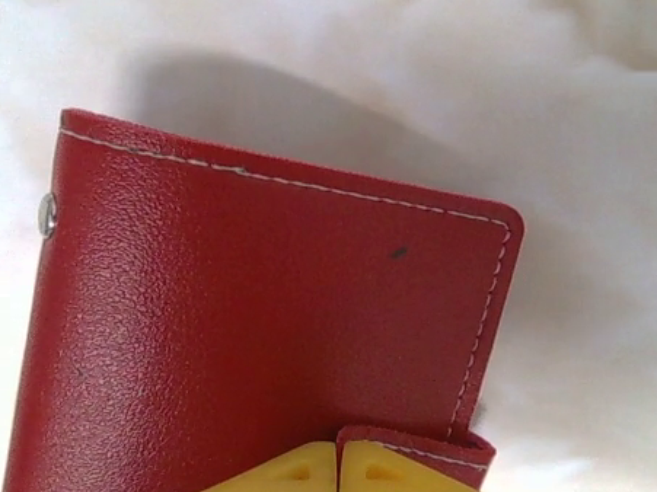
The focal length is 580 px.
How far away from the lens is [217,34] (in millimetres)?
99

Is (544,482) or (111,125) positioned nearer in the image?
(111,125)

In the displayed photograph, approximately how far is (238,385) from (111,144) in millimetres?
40

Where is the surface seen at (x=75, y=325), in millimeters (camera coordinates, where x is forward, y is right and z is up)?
(87, -38, -12)

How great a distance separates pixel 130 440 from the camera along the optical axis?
90mm

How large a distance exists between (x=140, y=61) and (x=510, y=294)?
8.0cm

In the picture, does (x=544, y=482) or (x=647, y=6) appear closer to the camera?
(x=647, y=6)

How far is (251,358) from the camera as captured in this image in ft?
0.290

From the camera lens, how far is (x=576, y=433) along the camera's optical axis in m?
0.115

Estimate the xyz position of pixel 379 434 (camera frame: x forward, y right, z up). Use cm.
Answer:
(9.2, 0.8, -3.0)

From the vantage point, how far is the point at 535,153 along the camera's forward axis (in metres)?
0.103

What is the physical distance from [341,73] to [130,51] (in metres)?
0.037

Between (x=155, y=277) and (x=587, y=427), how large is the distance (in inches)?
3.53

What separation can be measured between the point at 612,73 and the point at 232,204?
0.230 ft

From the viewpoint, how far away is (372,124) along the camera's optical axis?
102 mm

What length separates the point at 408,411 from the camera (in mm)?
93

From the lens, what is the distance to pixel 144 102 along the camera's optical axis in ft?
0.335

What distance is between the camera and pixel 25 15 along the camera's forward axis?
99mm

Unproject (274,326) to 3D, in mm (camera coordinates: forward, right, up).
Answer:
(88, -8, -12)
